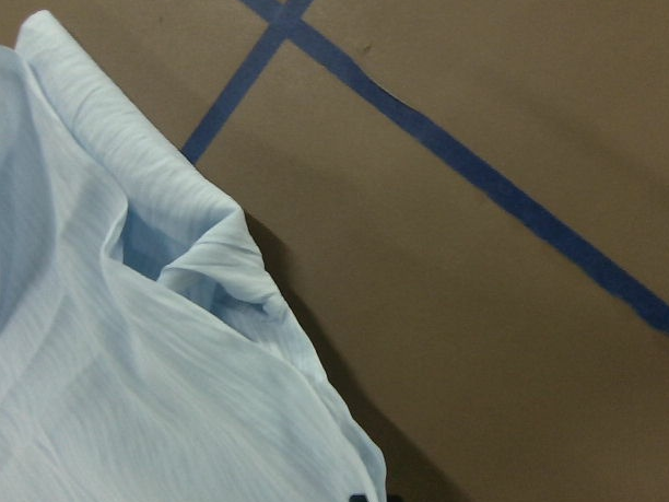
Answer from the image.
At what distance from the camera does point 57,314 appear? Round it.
~22 centimeters.
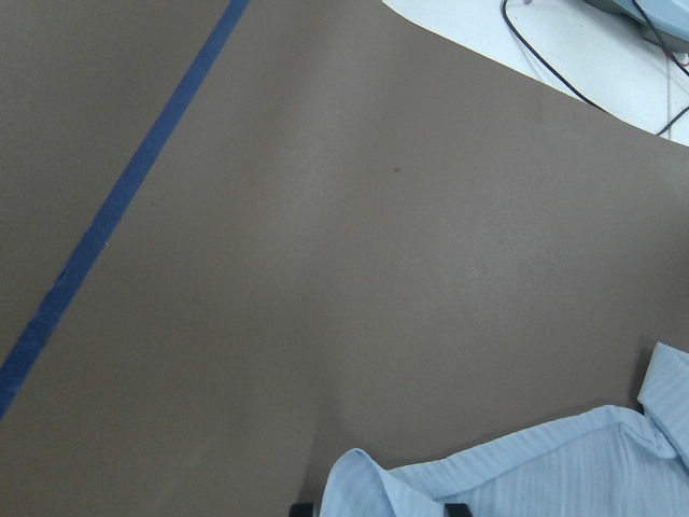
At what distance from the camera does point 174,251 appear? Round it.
~23 centimeters.
